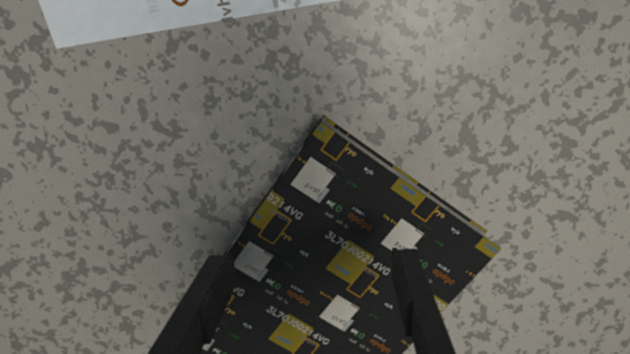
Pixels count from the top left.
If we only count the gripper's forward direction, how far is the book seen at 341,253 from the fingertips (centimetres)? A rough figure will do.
4 cm
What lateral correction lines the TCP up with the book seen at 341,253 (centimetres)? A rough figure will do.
right: 1 cm
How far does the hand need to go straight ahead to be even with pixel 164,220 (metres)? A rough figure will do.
0.07 m
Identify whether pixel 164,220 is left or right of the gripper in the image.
left
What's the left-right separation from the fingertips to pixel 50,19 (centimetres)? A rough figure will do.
left: 13 cm
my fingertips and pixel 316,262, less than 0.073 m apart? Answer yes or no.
yes
